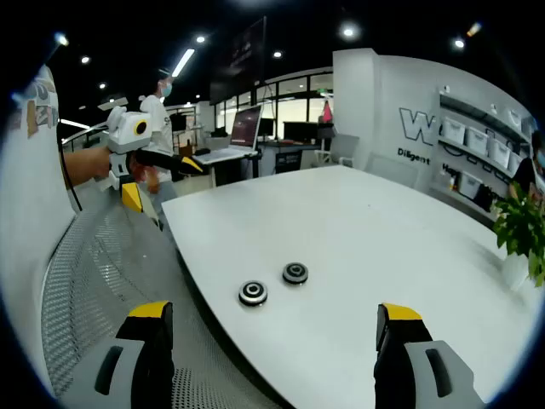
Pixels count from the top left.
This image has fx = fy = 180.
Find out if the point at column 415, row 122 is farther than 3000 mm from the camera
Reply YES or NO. NO
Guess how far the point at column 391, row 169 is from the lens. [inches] The camera is 42.7 in from the point at column 391, row 169.
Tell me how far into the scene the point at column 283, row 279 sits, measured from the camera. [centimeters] About 28.7 cm from the camera.
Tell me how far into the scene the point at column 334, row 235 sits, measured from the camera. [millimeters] Approximately 412 mm.
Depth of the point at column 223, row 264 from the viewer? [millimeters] Somewhere near 313 mm.
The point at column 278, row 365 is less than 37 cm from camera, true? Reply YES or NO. YES
